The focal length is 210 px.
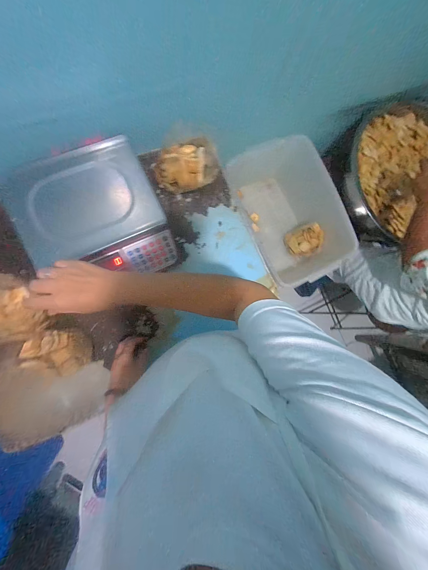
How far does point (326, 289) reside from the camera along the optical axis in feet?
4.573

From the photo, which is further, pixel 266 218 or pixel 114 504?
pixel 266 218

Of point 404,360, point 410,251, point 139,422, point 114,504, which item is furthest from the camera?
point 404,360

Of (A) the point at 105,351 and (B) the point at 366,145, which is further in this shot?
(B) the point at 366,145

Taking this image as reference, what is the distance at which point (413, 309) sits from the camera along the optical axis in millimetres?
750

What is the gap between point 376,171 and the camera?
34.66 inches

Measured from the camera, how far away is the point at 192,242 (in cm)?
60.1

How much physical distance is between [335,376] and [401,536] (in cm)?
8.9

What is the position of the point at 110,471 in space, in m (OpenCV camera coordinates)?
(-0.109, 0.197, 0.222)

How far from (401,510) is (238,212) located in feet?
1.999

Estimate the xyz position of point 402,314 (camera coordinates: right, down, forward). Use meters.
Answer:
(0.707, 0.112, 0.793)

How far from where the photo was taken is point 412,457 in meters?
0.127

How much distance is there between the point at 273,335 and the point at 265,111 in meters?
0.856

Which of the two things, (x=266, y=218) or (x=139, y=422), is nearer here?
(x=139, y=422)

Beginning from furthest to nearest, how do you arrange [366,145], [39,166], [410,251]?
[366,145]
[410,251]
[39,166]

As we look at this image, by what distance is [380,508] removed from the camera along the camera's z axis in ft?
0.393

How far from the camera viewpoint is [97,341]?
548 millimetres

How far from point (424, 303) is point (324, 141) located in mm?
734

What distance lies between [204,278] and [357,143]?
3.077ft

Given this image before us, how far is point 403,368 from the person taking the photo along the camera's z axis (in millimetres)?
1142

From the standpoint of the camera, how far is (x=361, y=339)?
1.366 metres

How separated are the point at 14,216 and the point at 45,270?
9.87 inches

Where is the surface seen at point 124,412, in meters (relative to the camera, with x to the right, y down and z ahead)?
(-0.120, 0.169, 0.281)
